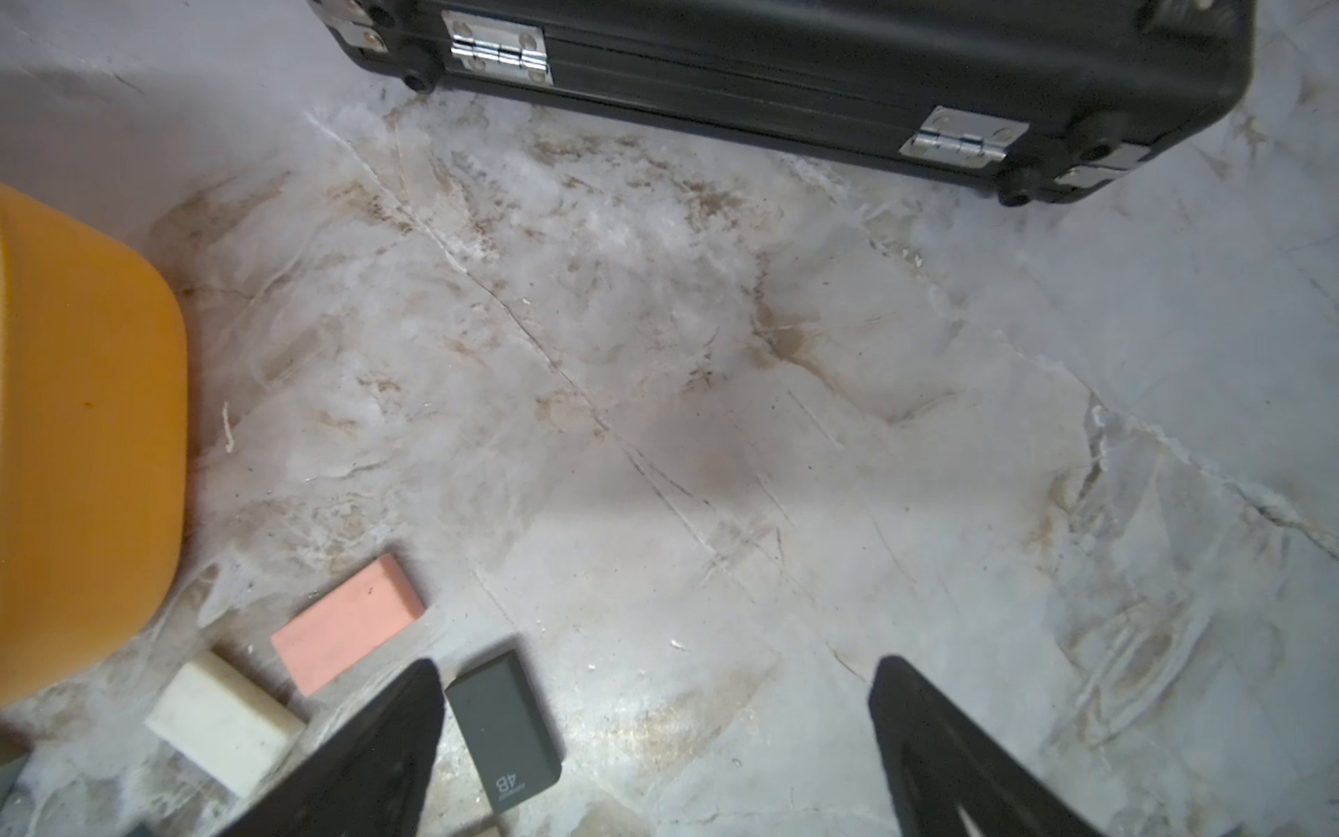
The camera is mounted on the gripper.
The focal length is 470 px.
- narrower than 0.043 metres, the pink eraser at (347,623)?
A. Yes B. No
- A. Yes
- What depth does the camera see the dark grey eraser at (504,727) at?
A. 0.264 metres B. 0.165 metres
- B. 0.165 metres
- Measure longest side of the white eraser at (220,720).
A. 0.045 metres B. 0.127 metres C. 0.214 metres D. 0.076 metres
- A. 0.045 metres
